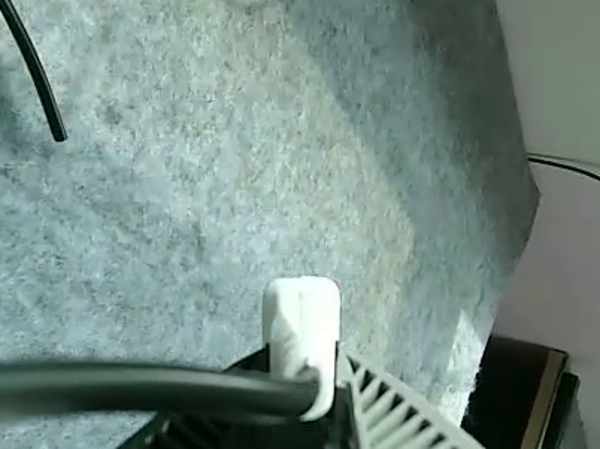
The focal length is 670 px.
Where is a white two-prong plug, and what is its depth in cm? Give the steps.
Position in the image: (303, 325)
Edge pixels: (269, 349), (338, 349)
Apparent size = 338 - 269 = 69 px
Physical size ≈ 1.2 cm
Depth = focal length * physical size / apparent size = 670 * 1.2 / 69 = 11.7 cm
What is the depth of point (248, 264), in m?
0.299
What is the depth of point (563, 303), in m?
0.877
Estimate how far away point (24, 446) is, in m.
0.211
